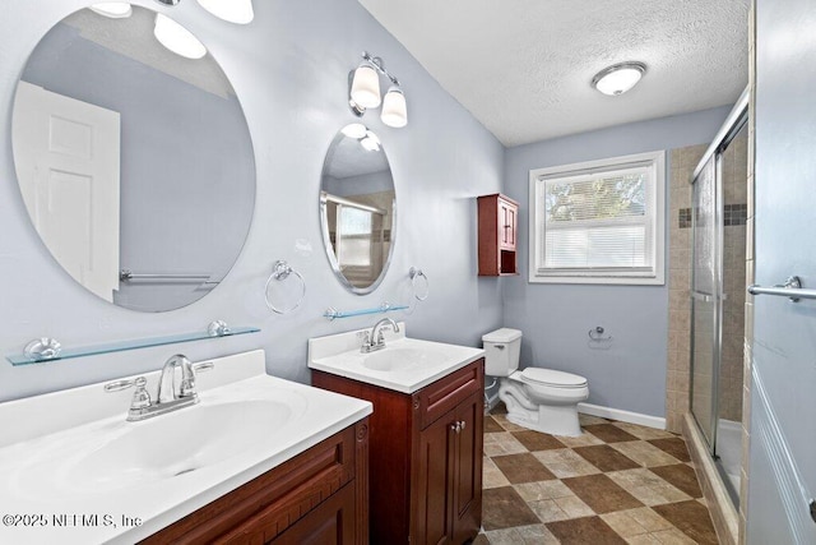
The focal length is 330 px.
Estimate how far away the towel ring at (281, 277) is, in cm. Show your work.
Endpoints: (282, 260), (282, 315)
Physical size ≈ 20.8 cm
Size in pixels = 315 − 260 = 55 px
Depth = focal length × physical size / size in pixels = 330 × 20.8 / 55 = 124.8 cm
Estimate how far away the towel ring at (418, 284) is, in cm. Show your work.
Endpoints: (414, 267), (422, 301)
Physical size ≈ 21.3 cm
Size in pixels = √((422 − 414)² + (301 − 267)²) = 35 px
Depth = focal length × physical size / size in pixels = 330 × 21.3 / 35 = 200.8 cm
